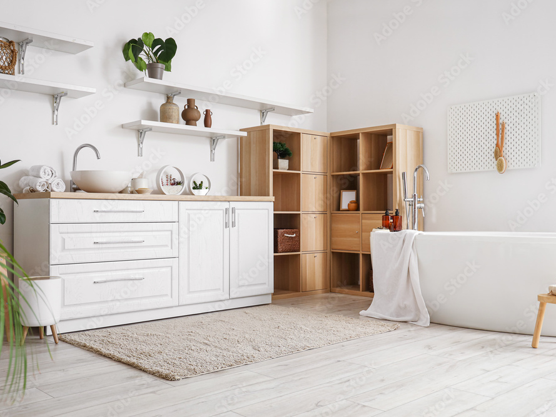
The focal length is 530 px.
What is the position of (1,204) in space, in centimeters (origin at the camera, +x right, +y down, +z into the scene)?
(-178, -2, 334)

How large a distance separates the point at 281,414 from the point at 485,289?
191cm

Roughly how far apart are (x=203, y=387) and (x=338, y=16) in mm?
4490

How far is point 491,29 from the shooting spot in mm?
4410

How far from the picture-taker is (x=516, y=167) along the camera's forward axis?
422cm

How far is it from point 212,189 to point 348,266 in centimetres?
161

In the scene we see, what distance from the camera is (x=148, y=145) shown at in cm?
413

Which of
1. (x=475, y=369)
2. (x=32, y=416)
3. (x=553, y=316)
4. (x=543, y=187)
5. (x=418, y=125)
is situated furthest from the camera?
(x=418, y=125)

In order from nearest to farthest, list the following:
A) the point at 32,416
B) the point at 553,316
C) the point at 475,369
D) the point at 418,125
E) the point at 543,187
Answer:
1. the point at 32,416
2. the point at 475,369
3. the point at 553,316
4. the point at 543,187
5. the point at 418,125

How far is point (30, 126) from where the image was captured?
3.50m

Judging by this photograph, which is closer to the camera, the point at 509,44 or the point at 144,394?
the point at 144,394

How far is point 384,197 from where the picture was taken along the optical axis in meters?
4.99

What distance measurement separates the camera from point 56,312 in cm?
289

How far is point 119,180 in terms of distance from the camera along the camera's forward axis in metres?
3.41

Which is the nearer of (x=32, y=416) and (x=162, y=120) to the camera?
(x=32, y=416)

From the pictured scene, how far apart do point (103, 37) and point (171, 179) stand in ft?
3.81

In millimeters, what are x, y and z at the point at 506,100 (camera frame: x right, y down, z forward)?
(1850, -870, 4298)

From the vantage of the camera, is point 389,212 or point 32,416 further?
point 389,212

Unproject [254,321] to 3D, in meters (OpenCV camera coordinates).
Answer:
(-0.15, 0.75, 3.48)

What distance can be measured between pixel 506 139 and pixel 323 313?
6.77 ft

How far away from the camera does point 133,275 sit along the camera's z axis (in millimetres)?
3380

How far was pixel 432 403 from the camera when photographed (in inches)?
77.6

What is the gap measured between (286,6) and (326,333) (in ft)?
11.4
